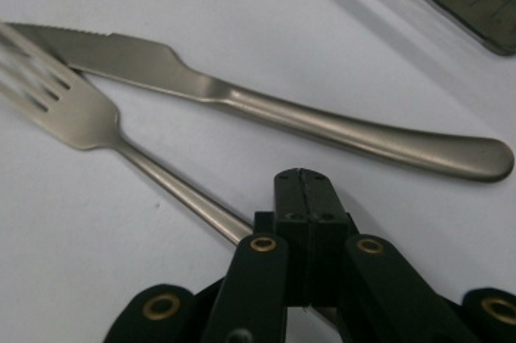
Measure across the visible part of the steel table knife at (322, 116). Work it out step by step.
Physical size ≈ 20.2 cm
Edge pixels: (14, 27), (510, 170)
Apparent size = √((510 − 14)² + (170 − 27)²) = 516 px
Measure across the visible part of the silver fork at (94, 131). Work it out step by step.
Physical size ≈ 2.0 cm
Edge pixels: (82, 149), (114, 105)
Apparent size = √((114 − 82)² + (149 − 105)²) = 54 px
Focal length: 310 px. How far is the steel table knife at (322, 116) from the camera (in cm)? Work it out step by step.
Distance from the camera = focal length × physical size / apparent size = 310 × 20.2 / 516 = 12.1 cm
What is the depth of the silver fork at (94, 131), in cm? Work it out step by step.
Distance from the camera = focal length × physical size / apparent size = 310 × 2.0 / 54 = 11.5 cm
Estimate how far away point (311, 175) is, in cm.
10.1
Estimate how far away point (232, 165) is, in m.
0.114
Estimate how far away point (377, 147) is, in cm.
11.5
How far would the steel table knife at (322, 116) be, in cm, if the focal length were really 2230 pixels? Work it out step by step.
Distance from the camera = focal length × physical size / apparent size = 2230 × 20.2 / 516 = 87.3 cm
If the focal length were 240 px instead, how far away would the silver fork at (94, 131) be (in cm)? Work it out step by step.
Distance from the camera = focal length × physical size / apparent size = 240 × 2.0 / 54 = 8.9 cm
